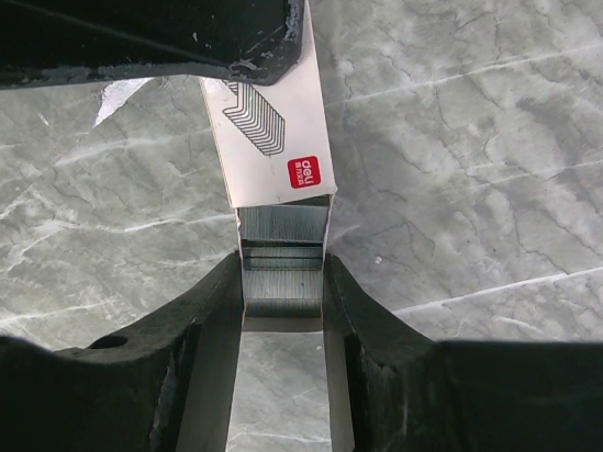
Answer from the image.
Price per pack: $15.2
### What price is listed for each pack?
The listed price is $15.2 per pack.

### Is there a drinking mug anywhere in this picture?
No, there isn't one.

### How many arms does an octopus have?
An octopus has eight arms.

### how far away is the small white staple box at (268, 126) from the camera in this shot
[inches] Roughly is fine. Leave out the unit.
4

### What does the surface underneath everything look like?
It is a grey, marble-patterned surface with pale veins running across it.

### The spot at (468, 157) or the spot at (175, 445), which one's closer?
spot at (175, 445)

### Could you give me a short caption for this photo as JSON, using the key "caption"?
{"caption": "A black gripper around a small, partly open white box on a marbled surface"}

